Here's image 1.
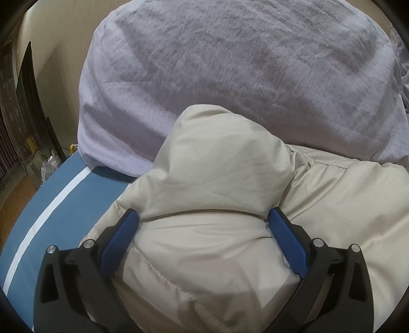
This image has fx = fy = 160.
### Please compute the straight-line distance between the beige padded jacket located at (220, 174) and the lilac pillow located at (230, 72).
The distance is about 0.090 metres.

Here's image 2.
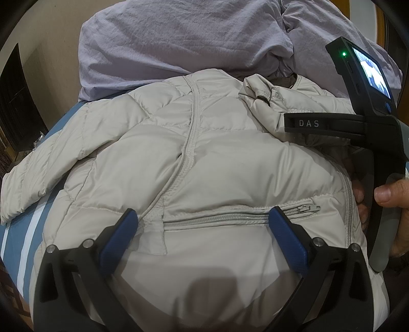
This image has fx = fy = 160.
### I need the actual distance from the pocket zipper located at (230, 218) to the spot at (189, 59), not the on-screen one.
Somewhere around 0.342 metres.

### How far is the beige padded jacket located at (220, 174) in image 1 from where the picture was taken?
Roughly 0.102 metres from the viewpoint.

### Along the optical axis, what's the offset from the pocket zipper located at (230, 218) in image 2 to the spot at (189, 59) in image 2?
0.192 metres.

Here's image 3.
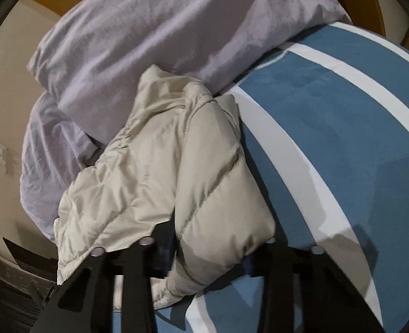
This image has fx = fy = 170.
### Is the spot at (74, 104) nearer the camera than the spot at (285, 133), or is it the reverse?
It looks like the spot at (285, 133) is nearer.

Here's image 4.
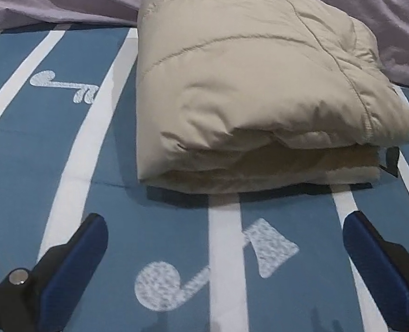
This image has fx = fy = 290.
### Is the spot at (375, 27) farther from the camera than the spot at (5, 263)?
yes

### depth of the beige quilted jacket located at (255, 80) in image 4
I'd estimate 0.192 metres.

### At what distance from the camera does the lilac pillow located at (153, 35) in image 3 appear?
It's about 0.162 metres away.

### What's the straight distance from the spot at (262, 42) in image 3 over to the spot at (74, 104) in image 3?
Looks like 0.309 metres.

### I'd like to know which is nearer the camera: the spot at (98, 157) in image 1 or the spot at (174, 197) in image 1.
The closer one is the spot at (174, 197) in image 1.

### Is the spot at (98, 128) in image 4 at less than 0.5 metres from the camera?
yes

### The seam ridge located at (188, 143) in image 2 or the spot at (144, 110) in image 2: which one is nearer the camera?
Should be the seam ridge located at (188, 143) in image 2.

